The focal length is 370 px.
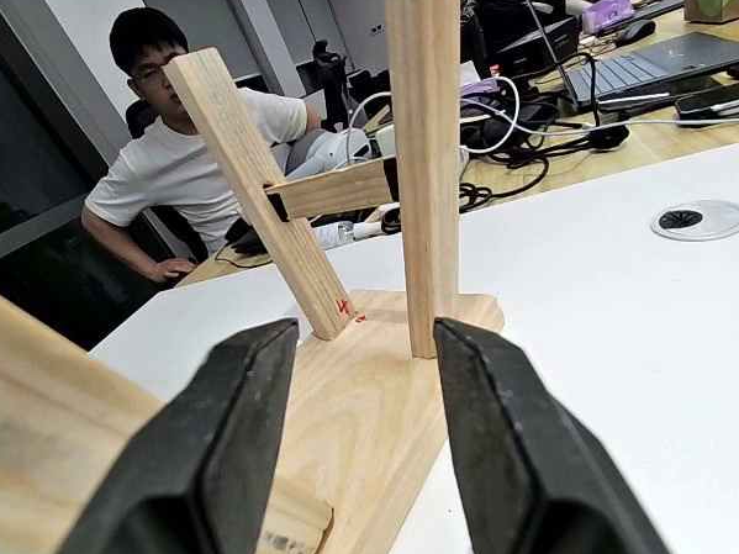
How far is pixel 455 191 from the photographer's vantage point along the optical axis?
0.188 meters

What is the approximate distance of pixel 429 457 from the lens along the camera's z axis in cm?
18.9

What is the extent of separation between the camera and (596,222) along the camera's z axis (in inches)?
13.15

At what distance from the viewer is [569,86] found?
69.0 centimetres

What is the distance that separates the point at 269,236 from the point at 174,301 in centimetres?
45.2

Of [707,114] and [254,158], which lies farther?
[707,114]

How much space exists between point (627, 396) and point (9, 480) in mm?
245

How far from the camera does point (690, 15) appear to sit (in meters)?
0.899

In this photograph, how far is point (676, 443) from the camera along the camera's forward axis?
165 millimetres

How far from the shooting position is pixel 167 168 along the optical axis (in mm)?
1091

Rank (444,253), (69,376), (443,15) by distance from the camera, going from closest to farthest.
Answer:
1. (69,376)
2. (443,15)
3. (444,253)

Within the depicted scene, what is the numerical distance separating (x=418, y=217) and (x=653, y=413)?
0.148 m

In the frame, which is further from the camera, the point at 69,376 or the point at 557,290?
the point at 557,290

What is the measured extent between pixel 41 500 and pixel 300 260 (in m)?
0.199

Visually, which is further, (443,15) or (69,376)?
(443,15)

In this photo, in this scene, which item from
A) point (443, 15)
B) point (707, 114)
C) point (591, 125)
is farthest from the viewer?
point (591, 125)

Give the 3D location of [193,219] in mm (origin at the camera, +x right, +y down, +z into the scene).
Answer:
(-573, -186, 1226)

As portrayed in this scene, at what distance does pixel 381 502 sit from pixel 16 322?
0.151 meters

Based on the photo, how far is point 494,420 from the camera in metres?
0.061

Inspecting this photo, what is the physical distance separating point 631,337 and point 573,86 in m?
0.672

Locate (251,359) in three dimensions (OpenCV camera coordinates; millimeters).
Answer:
(-23, 16, 70)

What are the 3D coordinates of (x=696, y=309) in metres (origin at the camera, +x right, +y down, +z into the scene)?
(0.191, 0.019, 0.220)

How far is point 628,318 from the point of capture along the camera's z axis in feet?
0.769
